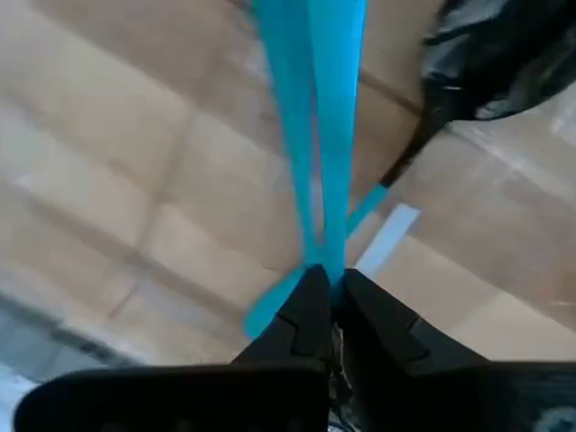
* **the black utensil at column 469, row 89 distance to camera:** 12 centimetres
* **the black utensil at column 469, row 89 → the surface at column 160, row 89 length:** 11 centimetres
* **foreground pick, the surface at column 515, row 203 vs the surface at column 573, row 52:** the surface at column 573, row 52
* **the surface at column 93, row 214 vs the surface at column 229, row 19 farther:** the surface at column 93, row 214
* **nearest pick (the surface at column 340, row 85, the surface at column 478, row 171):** the surface at column 340, row 85
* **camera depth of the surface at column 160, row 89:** 15 centimetres
